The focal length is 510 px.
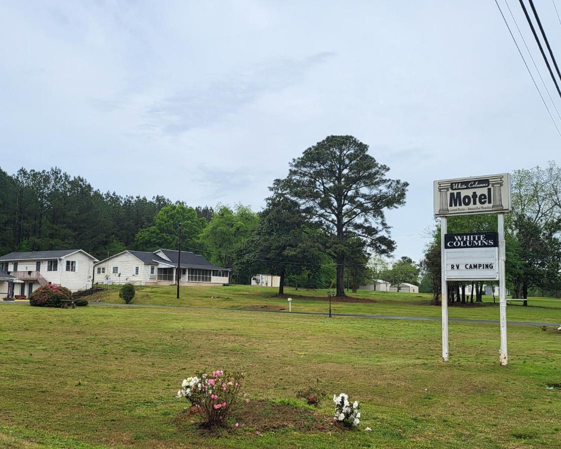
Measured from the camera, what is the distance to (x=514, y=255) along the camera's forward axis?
56.4 metres

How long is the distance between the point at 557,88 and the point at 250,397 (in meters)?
7.98

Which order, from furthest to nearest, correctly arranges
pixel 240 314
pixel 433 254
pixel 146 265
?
pixel 146 265 > pixel 433 254 > pixel 240 314

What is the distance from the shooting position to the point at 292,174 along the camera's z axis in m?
57.3

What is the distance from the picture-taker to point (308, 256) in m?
52.4

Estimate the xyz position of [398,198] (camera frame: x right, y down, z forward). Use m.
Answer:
(12.84, -2.84, 54.84)

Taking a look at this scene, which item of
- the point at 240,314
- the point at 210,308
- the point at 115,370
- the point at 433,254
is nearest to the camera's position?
the point at 115,370

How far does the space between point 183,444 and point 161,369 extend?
18.4ft

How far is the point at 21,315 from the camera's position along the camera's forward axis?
25844 millimetres

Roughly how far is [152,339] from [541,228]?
58810 millimetres

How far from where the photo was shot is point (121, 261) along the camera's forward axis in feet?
225

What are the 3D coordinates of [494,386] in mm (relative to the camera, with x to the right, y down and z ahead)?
(4334, 3296, 10250)

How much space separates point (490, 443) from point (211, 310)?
3139 cm

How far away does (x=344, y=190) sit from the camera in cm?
5519

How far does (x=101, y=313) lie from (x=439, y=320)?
2029 cm

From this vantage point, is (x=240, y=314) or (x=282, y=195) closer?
(x=240, y=314)

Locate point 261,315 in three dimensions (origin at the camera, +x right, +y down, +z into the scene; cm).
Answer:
(-122, 570, 3180)

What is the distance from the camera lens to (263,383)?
10094 millimetres

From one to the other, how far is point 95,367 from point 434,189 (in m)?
9.78

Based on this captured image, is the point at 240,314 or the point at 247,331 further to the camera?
the point at 240,314

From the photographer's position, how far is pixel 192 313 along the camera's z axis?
32156mm

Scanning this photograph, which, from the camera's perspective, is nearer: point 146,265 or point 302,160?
point 302,160

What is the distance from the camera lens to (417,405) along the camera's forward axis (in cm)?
871
